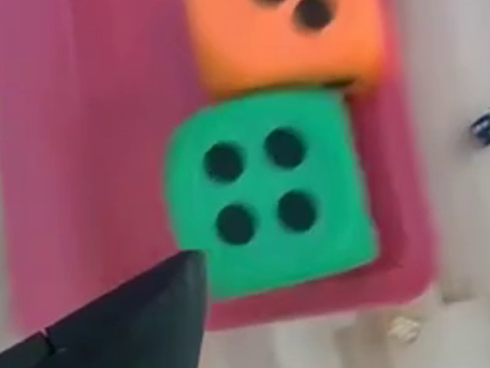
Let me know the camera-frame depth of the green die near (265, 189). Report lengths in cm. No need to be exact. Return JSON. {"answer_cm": 25}
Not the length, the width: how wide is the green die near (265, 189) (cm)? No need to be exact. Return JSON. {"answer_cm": 8}
